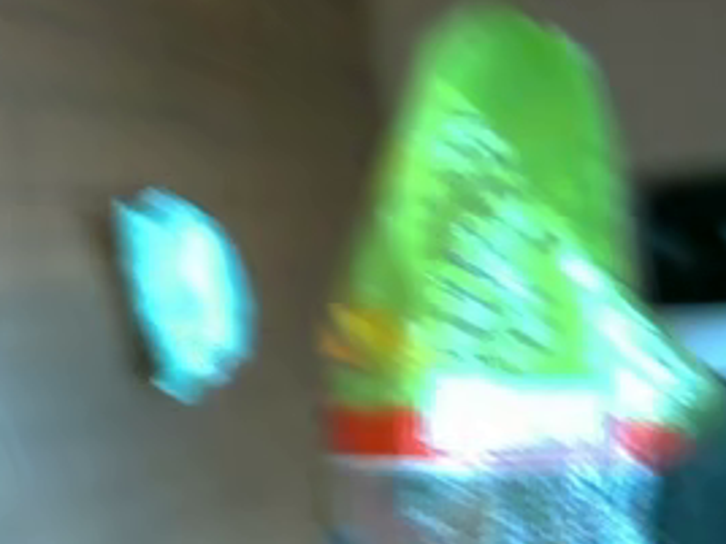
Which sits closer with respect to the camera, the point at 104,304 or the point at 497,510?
the point at 497,510

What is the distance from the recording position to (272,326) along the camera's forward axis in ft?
2.231

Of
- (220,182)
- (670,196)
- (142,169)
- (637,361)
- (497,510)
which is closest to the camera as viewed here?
(497,510)

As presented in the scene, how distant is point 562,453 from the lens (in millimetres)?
176

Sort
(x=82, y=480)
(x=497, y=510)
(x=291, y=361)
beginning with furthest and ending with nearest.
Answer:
(x=291, y=361)
(x=82, y=480)
(x=497, y=510)

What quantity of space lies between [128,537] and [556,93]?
0.403 meters

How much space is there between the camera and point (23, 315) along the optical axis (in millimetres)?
444

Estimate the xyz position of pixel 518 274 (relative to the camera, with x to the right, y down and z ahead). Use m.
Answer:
(0.028, 0.001, 0.172)

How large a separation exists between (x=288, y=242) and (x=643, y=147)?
38.8 centimetres

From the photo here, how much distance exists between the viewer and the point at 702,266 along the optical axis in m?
0.262

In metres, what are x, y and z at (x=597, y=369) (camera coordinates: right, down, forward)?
(0.044, 0.019, 0.182)

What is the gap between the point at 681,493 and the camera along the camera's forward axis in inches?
7.64

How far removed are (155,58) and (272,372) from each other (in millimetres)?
244

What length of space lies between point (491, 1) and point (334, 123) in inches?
9.31

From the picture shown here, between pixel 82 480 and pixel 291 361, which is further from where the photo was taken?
pixel 291 361

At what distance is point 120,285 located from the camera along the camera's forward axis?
0.522m

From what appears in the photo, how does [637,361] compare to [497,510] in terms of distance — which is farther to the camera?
[637,361]

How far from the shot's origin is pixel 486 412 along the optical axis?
0.167 m

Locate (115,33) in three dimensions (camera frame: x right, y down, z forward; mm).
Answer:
(-159, -153, 561)

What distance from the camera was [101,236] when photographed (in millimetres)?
514

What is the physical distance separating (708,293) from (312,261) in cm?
51.8

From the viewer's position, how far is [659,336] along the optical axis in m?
0.193
